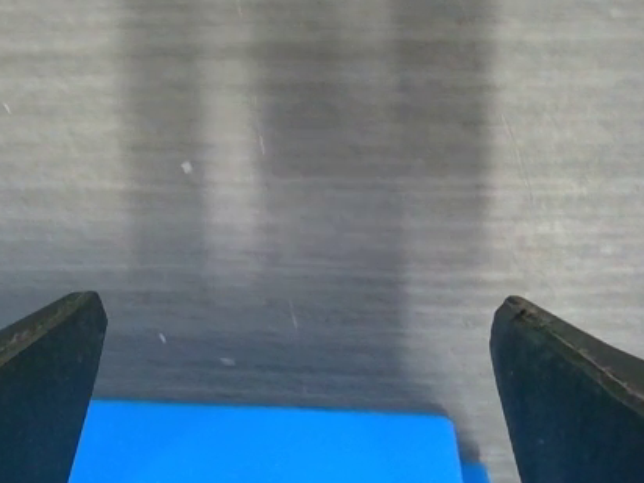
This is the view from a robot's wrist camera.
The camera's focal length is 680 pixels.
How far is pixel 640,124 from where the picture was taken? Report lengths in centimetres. It's 17.5 cm away.
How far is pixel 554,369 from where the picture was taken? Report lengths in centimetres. Roughly 11.4 cm.
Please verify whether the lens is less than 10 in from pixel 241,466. yes
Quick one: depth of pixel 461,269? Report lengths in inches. Somewhere near 7.7 in.
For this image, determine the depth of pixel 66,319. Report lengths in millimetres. Approximately 127 mm.
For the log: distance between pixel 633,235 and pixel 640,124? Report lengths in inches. Close to 1.2 in.
